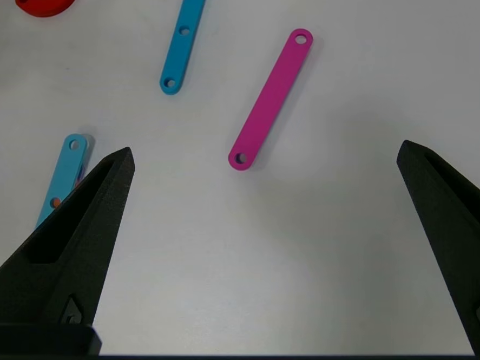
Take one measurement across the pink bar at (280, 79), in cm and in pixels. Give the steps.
Physical span ≈ 13.0 cm
Endpoints: (235, 169), (306, 30)
Span in pixels = √((306 - 235)² + (169 - 30)²) = 156 px
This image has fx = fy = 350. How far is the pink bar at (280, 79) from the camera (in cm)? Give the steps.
Depth = focal length · physical span / span in pixels = 350 · 13.0 / 156 = 29.2 cm
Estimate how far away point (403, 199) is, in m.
0.27
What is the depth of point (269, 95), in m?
0.28
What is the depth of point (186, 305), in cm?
27.0
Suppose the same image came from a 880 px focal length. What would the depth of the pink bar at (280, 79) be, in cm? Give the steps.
Depth = focal length · physical span / span in pixels = 880 · 13.0 / 156 = 73.3 cm
